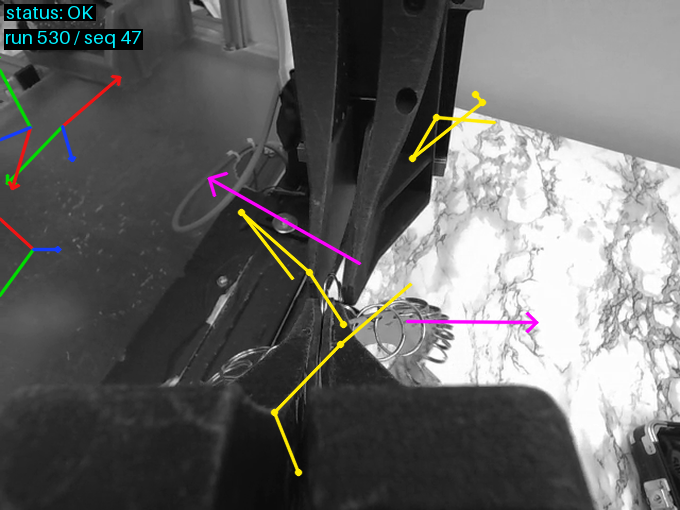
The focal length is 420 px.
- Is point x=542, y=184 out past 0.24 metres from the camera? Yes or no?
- Yes.
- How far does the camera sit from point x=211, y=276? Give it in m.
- From the viewpoint of this photo, point x=211, y=276 is 0.447 metres away.
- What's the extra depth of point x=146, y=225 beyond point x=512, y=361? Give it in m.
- The range offset of point x=146, y=225 beyond point x=512, y=361 is 0.065 metres.
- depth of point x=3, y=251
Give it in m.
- Point x=3, y=251 lies at roughly 0.447 metres from the camera.
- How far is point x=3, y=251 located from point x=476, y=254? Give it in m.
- Point x=3, y=251 and point x=476, y=254 sit about 0.529 metres from each other.
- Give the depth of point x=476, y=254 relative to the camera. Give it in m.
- Relative to the camera, point x=476, y=254 sits at a depth of 0.496 metres.
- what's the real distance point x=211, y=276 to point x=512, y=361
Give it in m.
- Measured in 3D, the distance from point x=211, y=276 to point x=512, y=361 is 0.324 metres.
